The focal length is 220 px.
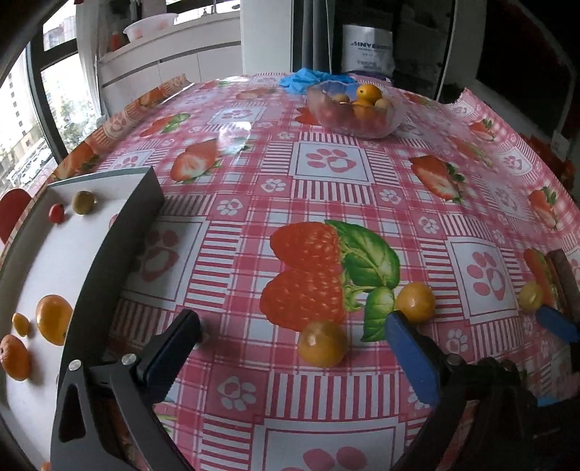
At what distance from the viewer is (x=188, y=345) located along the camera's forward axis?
0.090 metres

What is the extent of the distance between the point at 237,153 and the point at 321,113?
0.104 meters

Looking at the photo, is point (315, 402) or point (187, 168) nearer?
point (315, 402)

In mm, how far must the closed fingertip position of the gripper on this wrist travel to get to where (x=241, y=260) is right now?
42

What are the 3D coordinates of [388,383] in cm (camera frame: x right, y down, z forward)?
(4.9, 7.0, 9.2)

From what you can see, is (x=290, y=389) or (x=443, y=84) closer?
(x=290, y=389)

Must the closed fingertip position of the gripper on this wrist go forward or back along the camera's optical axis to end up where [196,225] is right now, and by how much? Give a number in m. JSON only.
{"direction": "forward", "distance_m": 0.022}

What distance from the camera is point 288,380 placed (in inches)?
3.77

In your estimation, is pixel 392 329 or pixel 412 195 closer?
pixel 392 329

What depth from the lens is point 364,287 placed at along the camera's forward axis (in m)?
0.125

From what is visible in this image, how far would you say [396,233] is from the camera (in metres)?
0.150

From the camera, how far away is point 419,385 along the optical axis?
0.063 metres

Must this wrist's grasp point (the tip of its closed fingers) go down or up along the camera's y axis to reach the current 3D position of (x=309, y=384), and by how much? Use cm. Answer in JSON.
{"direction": "down", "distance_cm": 3.2}

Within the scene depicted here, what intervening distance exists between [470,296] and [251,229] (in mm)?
163

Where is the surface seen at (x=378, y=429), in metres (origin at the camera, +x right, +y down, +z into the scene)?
(0.043, 0.090, 0.078)

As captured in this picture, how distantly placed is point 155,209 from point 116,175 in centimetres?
5.6

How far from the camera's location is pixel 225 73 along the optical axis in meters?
0.985

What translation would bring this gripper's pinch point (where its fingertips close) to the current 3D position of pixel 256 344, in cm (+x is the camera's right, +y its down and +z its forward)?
(-1.8, 1.5, -2.4)

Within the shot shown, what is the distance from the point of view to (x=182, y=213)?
0.523ft

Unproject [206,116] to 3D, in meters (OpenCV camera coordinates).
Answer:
(-0.132, -0.203, 0.282)

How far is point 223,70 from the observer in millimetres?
968

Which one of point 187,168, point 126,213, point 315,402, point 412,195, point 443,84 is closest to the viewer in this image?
point 315,402

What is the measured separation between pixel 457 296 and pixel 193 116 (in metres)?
0.399

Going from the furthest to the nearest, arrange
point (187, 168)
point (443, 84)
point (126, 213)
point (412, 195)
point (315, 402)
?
point (443, 84) → point (187, 168) → point (412, 195) → point (126, 213) → point (315, 402)

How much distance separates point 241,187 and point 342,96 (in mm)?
208

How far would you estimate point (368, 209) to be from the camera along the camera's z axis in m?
0.163

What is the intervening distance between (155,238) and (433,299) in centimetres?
18.8
